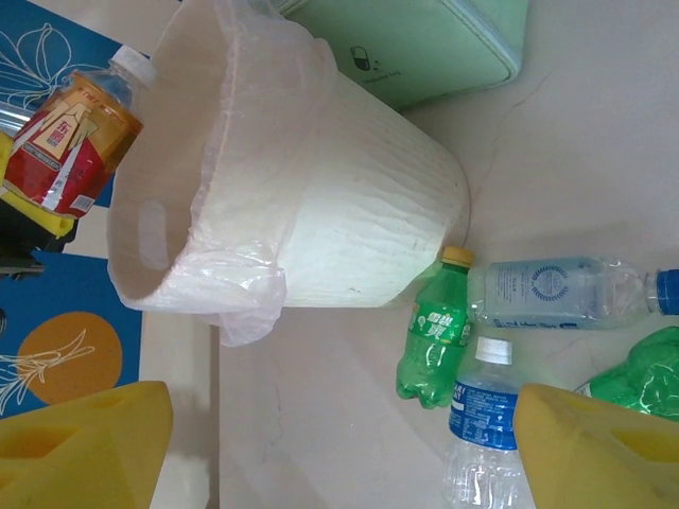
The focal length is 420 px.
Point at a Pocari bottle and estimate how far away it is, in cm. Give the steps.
Position in the image: (580, 292)
Opposite edges: (573, 258), (573, 328)
Size in the image = 328 - 258 = 70 px
Real size ≈ 5.4 cm
Depth = focal length * real size / size in the image = 420 * 5.4 / 70 = 32.4 cm
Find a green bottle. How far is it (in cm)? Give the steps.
Position in the image: (437, 339)
Opposite edges: (420, 399), (461, 248)
Size in the image = sqrt((461 - 420)^2 + (399 - 248)^2) = 156 px
Real size ≈ 15.3 cm
Depth = focal length * real size / size in the image = 420 * 15.3 / 156 = 41.2 cm
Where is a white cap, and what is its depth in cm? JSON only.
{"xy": [125, 57], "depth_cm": 30.1}
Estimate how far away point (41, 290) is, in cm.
71.7
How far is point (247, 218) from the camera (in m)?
0.264
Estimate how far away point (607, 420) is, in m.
0.073
